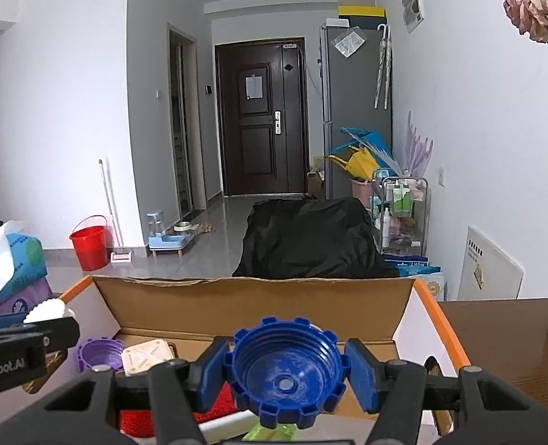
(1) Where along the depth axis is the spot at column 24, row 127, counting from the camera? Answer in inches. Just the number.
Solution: 97.4
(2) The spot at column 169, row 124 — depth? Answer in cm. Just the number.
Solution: 320.2
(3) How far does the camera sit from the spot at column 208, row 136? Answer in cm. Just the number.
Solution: 423.6
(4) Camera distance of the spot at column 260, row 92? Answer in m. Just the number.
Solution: 4.395
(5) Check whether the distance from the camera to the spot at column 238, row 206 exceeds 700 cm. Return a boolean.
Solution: false
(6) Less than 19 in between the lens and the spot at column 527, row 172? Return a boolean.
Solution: false
